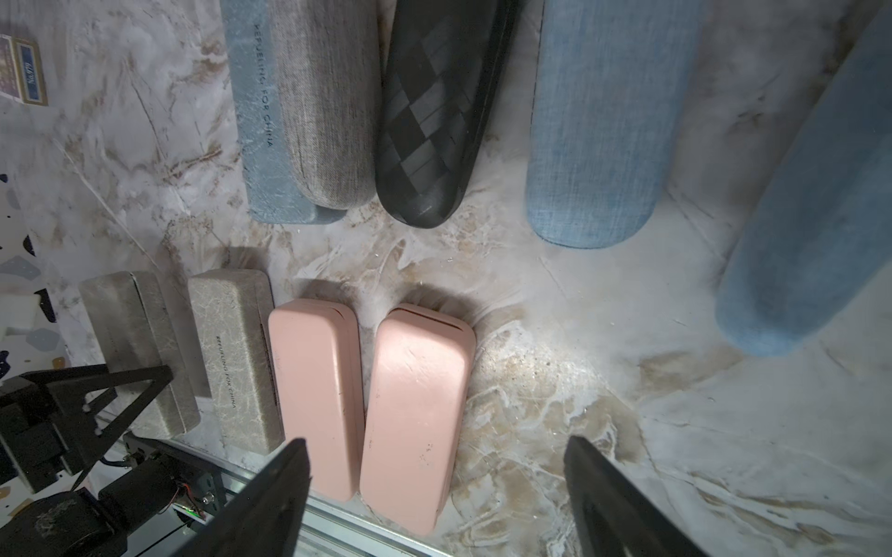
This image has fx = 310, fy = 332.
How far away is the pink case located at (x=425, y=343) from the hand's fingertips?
It measures 106 mm.
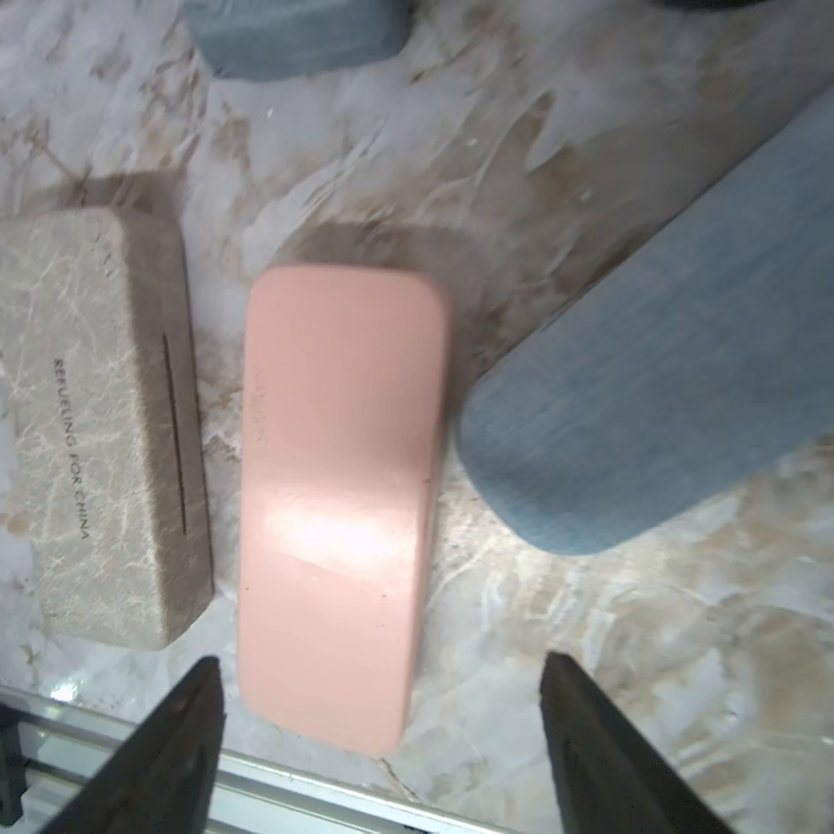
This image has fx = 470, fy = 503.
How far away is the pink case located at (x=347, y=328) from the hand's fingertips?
It measures 92 mm.
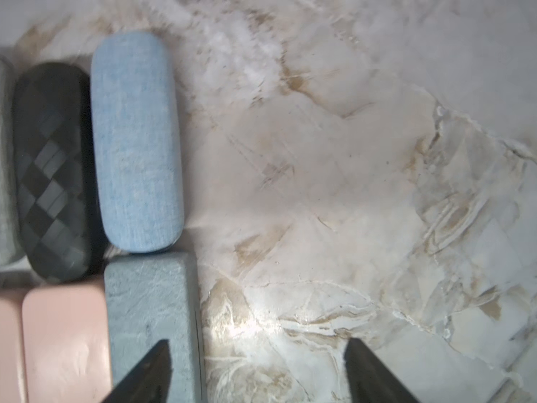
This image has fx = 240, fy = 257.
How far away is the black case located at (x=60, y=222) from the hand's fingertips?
It measures 175 mm.
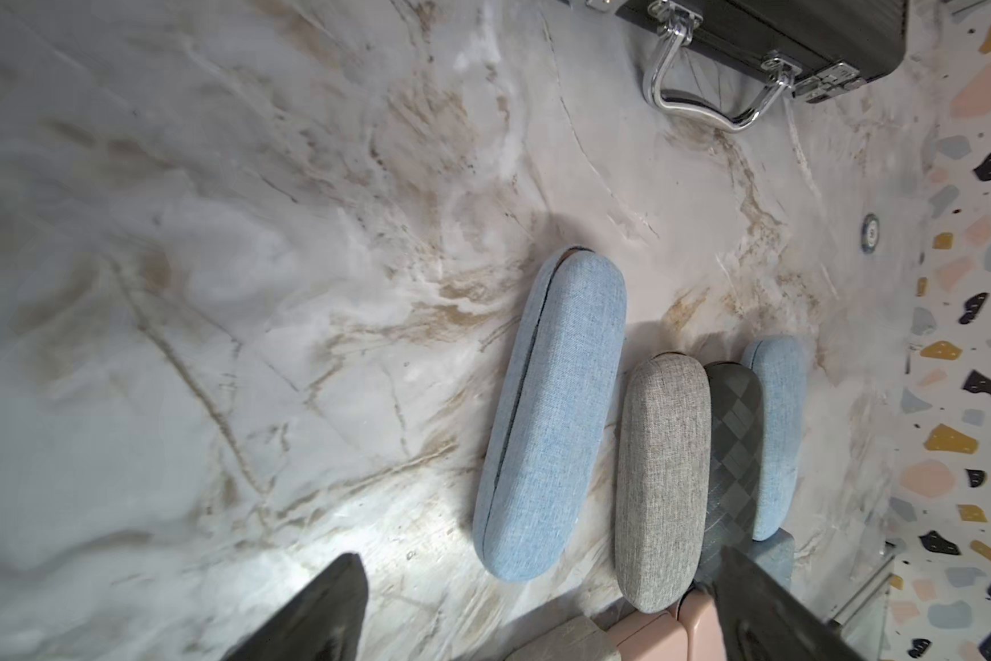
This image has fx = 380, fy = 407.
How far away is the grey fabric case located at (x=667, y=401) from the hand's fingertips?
It measures 151 mm.
